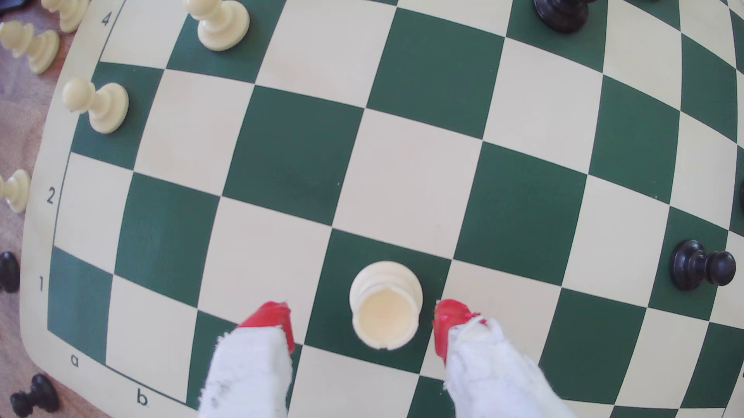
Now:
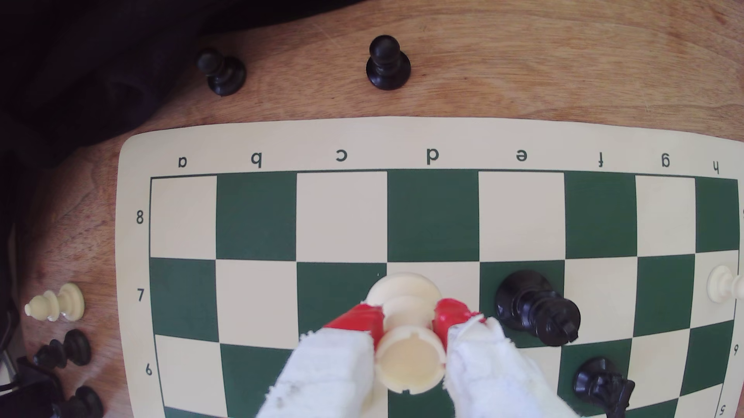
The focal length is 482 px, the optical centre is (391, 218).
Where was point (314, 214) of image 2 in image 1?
out of view
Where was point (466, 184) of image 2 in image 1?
out of view
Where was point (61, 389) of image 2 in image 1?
out of view
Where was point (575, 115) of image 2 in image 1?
out of view
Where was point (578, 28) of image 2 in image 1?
out of view
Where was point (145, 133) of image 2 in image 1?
out of view
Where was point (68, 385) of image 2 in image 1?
out of view
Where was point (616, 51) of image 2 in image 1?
out of view
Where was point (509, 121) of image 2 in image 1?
out of view
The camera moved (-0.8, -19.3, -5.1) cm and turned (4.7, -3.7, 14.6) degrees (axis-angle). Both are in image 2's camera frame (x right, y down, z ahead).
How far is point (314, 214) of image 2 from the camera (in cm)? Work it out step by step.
Same point in image 1: out of view, so can't triangulate
Depth: about 19.9 cm
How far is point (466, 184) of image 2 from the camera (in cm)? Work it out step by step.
Same point in image 1: out of view, so can't triangulate
Depth: about 19.6 cm
